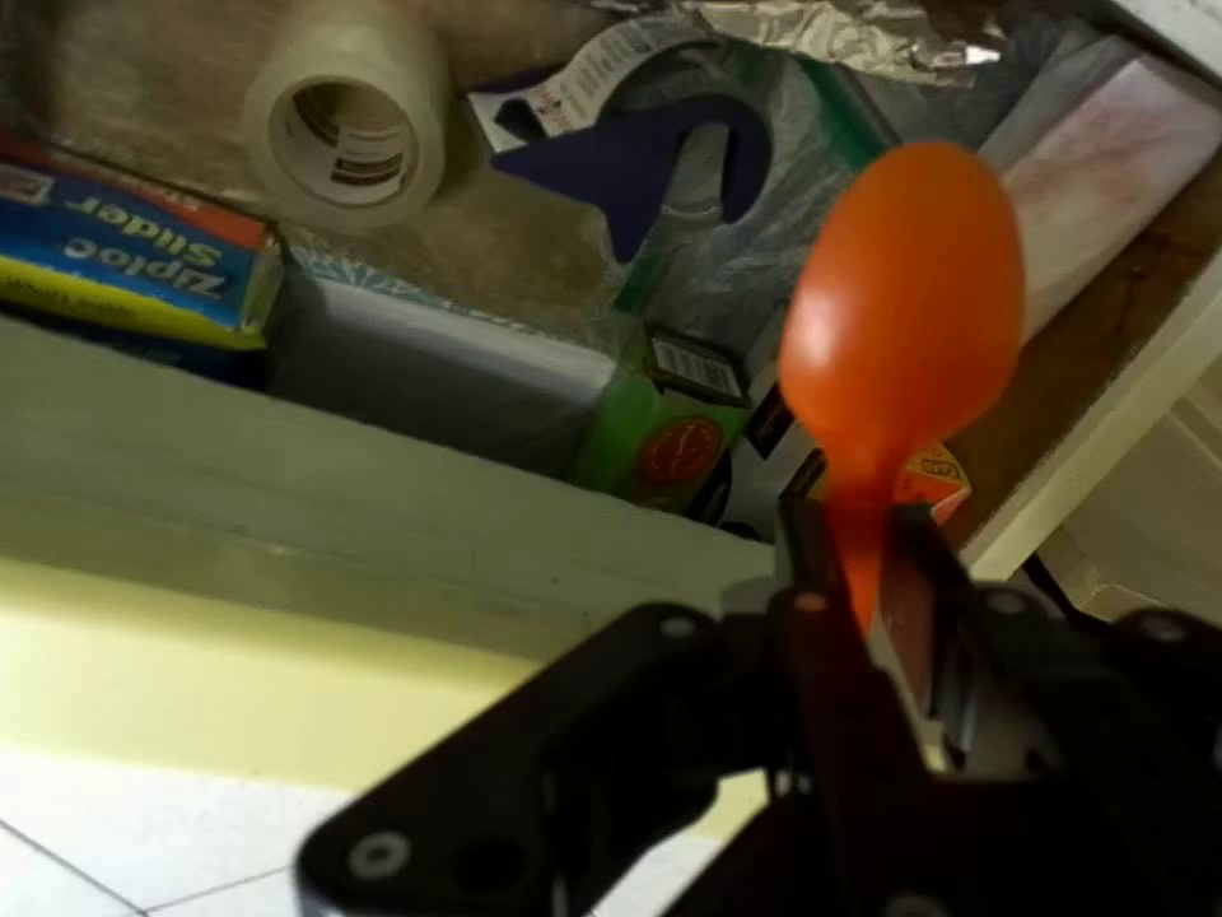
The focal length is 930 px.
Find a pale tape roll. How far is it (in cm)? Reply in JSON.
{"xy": [335, 138], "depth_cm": 31.8}
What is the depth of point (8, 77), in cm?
30.3
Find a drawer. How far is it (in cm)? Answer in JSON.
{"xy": [57, 443], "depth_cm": 21.9}
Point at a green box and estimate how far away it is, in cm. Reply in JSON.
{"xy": [675, 409], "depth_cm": 36.4}
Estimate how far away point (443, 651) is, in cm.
21.9
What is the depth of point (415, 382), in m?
0.399
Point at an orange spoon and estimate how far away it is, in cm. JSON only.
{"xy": [901, 339], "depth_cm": 14.9}
